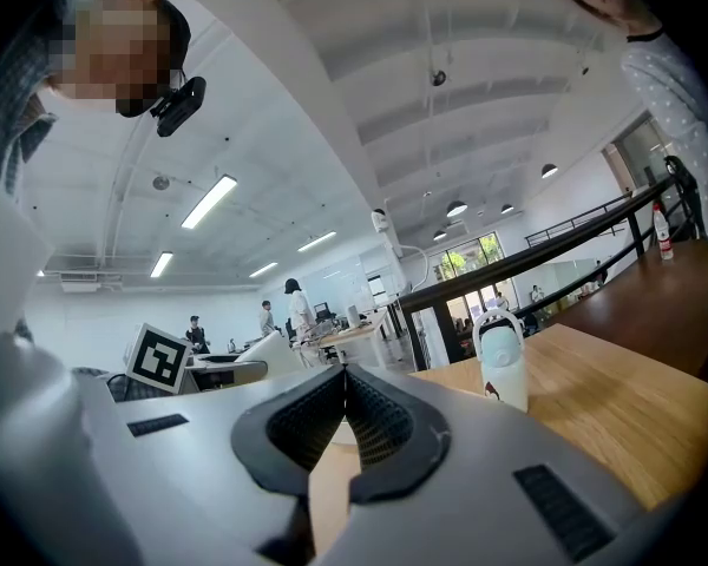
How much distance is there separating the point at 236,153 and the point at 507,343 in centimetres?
347.6

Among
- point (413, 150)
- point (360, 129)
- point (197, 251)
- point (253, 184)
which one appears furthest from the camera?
point (197, 251)

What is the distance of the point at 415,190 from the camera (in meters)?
4.74

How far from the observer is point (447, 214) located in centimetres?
375.6

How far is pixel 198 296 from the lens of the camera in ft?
14.42

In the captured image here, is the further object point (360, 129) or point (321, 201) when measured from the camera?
point (321, 201)

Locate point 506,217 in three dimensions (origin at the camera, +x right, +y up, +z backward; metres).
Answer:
(5.800, 2.446, -5.393)

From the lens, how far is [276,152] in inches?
95.33

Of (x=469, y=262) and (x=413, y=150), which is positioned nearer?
(x=413, y=150)

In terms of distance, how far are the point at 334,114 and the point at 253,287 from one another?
596.2 cm

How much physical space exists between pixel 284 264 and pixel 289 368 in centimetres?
606.9

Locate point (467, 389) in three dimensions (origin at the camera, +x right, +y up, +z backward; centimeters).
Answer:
(29.7, -27.6, -38.2)

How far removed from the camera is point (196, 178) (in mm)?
2071

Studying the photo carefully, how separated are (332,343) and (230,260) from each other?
5.43 meters

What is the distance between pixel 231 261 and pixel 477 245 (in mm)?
8646

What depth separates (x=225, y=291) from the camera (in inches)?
201.01

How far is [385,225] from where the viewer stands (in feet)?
2.60

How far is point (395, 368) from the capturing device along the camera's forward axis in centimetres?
225.4

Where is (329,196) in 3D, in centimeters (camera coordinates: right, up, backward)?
(-60.5, 221.4, -425.4)

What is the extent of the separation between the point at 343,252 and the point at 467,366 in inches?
211.76

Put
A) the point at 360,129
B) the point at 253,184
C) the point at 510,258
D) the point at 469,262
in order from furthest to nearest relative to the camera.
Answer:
1. the point at 469,262
2. the point at 253,184
3. the point at 360,129
4. the point at 510,258

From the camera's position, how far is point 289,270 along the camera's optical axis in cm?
582.1

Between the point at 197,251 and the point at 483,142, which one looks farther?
the point at 197,251
